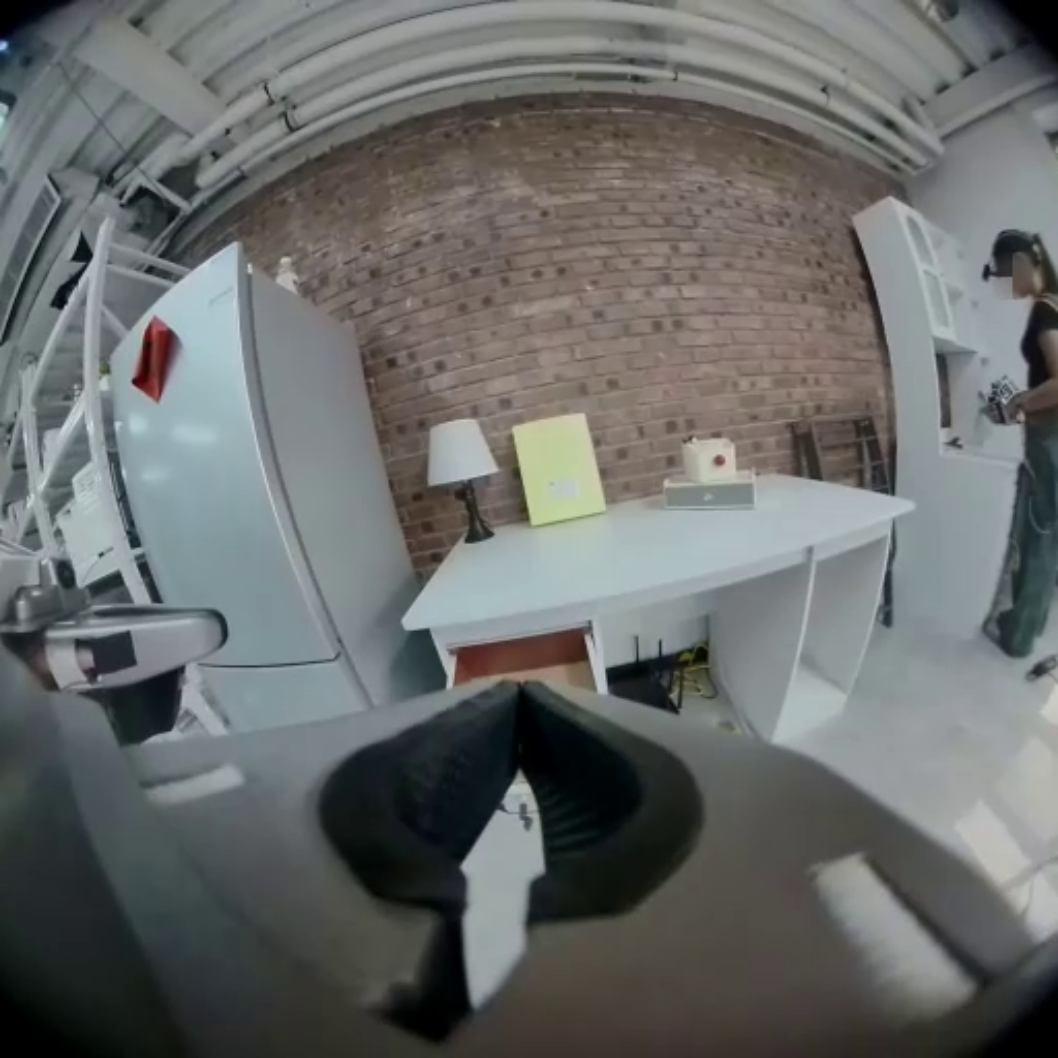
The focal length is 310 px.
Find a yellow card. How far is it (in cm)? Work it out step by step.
Pixel: (556, 470)
Opposite edges: (521, 477), (596, 461)
Size in the image = √((596 − 521)² + (477 − 461)²) = 77 px
Physical size ≈ 24.1 cm
Depth = focal length × physical size / size in the image = 310 × 24.1 / 77 = 97.0 cm
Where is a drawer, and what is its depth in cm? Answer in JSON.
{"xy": [525, 662], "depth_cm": 66.7}
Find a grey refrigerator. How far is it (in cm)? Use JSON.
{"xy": [255, 496], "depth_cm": 45.2}
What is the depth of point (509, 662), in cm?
66.5
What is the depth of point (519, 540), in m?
0.883
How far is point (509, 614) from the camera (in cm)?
51.2
